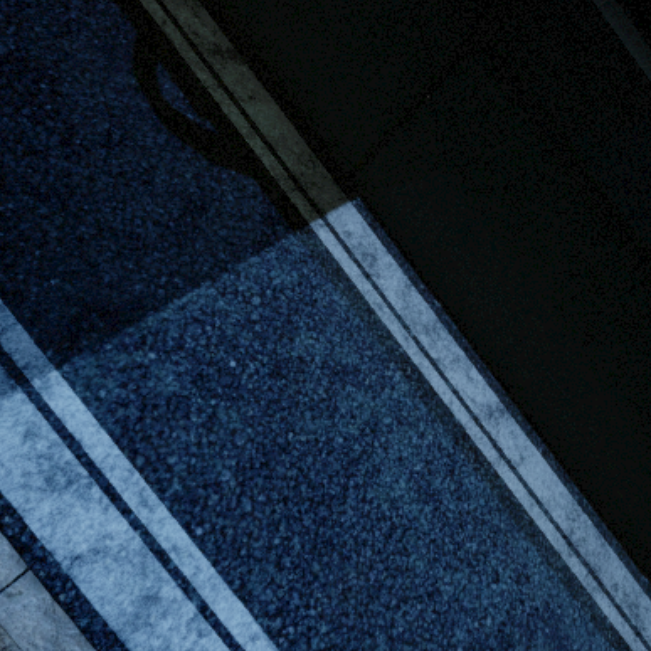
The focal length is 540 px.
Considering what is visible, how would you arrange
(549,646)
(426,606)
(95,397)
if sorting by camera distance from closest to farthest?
(95,397)
(426,606)
(549,646)

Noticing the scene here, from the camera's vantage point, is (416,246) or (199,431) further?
(416,246)

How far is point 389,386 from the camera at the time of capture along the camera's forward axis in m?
5.42

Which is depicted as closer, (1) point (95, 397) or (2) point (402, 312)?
(1) point (95, 397)

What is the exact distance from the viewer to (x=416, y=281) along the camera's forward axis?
6.16 m

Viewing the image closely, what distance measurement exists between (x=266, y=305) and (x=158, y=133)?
192 cm

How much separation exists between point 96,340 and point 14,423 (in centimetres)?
79

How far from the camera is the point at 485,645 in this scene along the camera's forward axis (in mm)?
4866

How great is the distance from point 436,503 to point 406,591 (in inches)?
33.8

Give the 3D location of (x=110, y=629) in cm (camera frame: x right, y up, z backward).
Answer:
(-139, -199, -360)

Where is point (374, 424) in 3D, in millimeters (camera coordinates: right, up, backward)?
(482, -953, -5158)

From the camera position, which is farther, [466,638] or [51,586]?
[466,638]

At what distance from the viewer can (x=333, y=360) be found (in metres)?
5.20

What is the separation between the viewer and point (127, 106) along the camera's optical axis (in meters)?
5.11

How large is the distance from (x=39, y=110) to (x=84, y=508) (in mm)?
3283

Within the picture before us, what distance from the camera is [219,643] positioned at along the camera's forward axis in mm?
3847

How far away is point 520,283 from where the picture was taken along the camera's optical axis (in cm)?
537

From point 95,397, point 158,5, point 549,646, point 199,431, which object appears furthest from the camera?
point 158,5

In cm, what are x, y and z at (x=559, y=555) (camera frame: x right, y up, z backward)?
(255, -250, -570)

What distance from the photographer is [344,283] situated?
18.4ft

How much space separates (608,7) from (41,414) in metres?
4.85

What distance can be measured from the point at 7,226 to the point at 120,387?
148 cm

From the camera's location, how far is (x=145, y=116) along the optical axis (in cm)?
517
